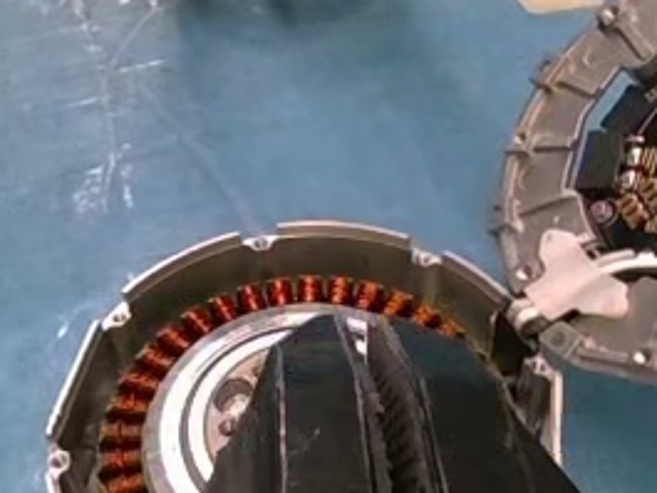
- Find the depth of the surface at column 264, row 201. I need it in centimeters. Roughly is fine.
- It's 27 cm away.
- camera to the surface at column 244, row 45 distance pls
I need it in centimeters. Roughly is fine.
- Roughly 32 cm from the viewpoint.
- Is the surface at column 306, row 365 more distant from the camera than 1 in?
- yes
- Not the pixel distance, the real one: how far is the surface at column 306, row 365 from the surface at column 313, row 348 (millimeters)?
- About 4 mm.
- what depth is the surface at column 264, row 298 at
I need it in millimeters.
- That's 205 mm.
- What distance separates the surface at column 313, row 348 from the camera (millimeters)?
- I'd estimate 90 mm.
